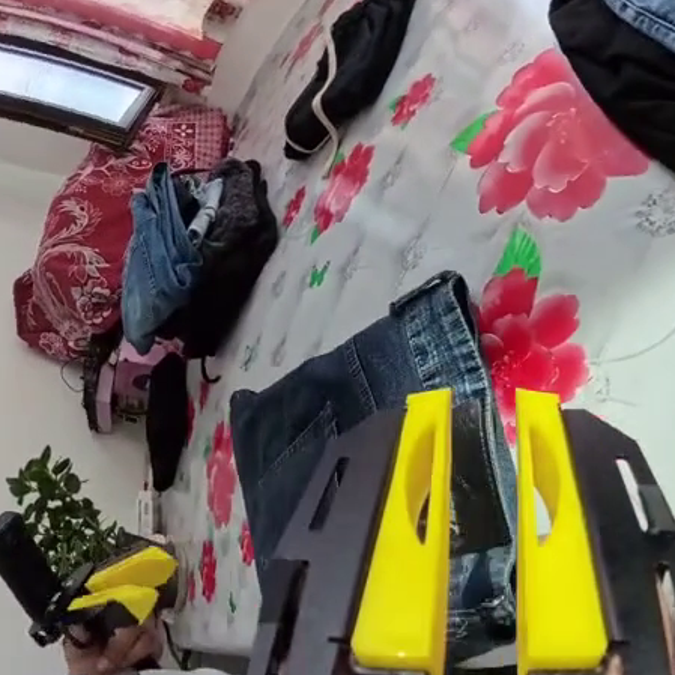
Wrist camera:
Q: I'd like the distance from the camera to point column 142, row 274. Report lengths in centimeters.
A: 94.7
Q: camera distance: point column 179, row 90 less than point column 92, row 310?
A: No.
Q: When you look at this picture and think about how far things are from the camera, which would you say is nearer, point column 284, row 332 or point column 474, row 119?
A: point column 474, row 119
Q: I'd like the distance from the camera to point column 317, row 632. Report lengths in centimeters.
A: 5.9
Q: how far is point column 317, row 632 from point column 474, row 119 in real life
Report lengths in centimeters.
A: 50.5
